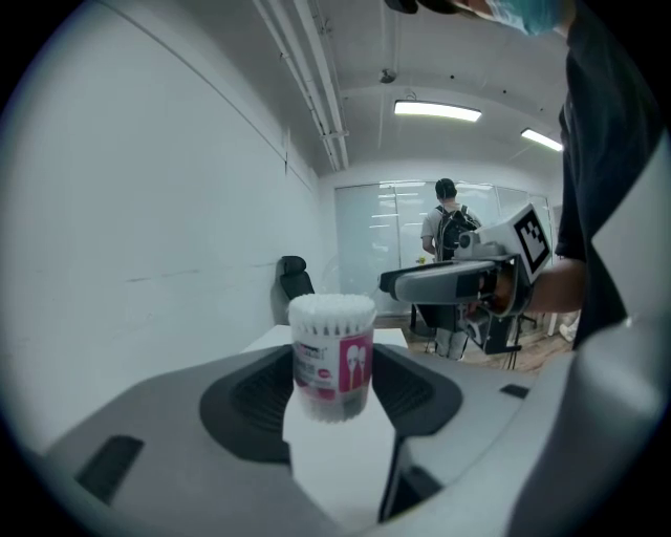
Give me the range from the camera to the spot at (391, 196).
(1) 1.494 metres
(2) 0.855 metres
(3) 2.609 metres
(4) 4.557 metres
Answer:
(3)
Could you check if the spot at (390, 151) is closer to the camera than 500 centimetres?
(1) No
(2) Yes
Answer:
(2)
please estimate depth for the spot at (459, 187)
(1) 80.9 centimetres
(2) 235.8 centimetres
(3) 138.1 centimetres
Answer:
(2)
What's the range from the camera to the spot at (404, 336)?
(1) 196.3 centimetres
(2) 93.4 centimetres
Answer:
(1)
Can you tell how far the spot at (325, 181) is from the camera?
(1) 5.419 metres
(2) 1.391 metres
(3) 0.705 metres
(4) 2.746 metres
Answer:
(4)
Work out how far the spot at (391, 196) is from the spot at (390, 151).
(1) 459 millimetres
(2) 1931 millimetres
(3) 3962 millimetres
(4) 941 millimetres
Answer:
(4)
